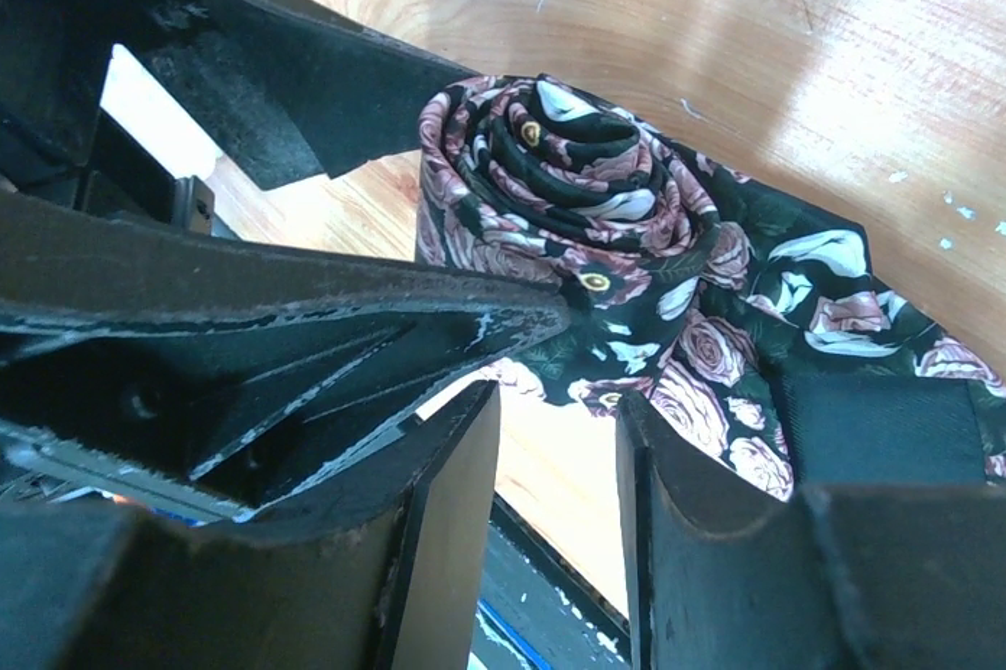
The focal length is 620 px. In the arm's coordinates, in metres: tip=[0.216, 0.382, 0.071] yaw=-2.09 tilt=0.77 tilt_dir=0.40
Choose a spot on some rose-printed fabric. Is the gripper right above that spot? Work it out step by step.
Rose-printed fabric: pixel (723, 290)
Going straight down, the gripper lands at: (574, 381)
Error right in the picture ≈ 0.021 m
Error up in the picture ≈ 0.018 m
Picture right, in the arm's axes = (cos(yaw), sin(yaw)) = (cos(-2.09), sin(-2.09)) = (-0.496, -0.868)
Picture up, in the arm's axes = (-sin(yaw), cos(yaw)) = (0.868, -0.496)
Move = error right · picture right + error up · picture up = 0.021 · (-0.496, -0.868) + 0.018 · (0.868, -0.496) = (0.005, -0.027) m
Goal = tip + move = (0.216, 0.382) + (0.005, -0.027) = (0.221, 0.355) m
Distance to move = √(0.005² + (-0.027)²) = 0.027 m
Lined up (within 0.02 m)? 0.027 ≥ 0.02, so no
